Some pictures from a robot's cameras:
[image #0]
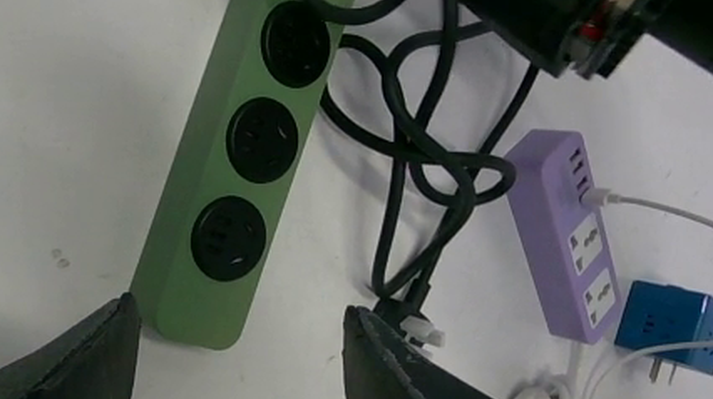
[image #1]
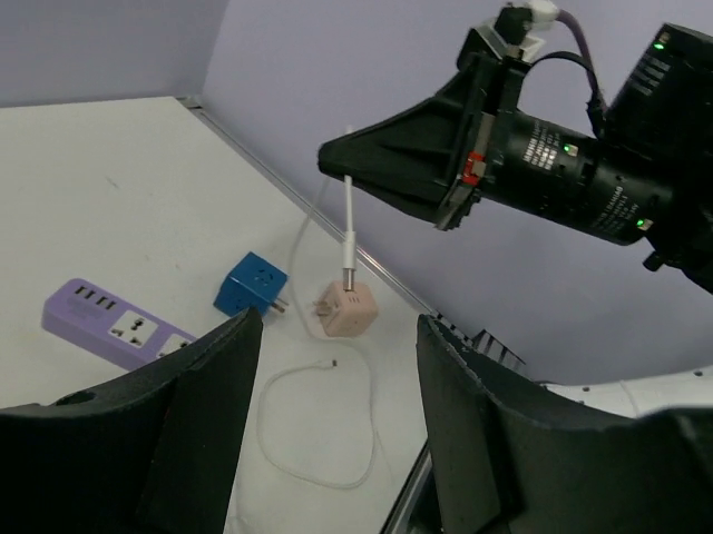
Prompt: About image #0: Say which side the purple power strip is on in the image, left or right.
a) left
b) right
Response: b

